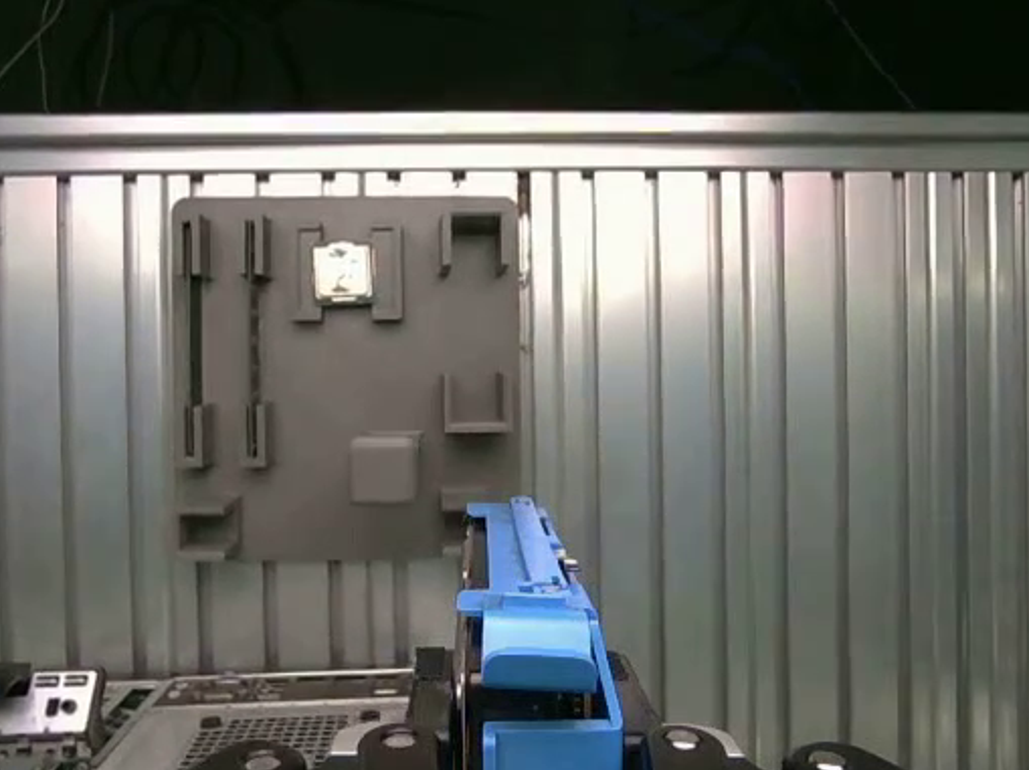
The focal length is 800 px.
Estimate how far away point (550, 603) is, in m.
0.14
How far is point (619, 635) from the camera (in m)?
0.50
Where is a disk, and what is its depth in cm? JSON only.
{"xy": [528, 631], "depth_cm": 12.7}
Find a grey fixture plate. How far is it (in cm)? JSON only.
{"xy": [346, 376], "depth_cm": 47.9}
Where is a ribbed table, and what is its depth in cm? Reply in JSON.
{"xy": [842, 449], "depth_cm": 50.6}
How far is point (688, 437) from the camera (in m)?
0.50
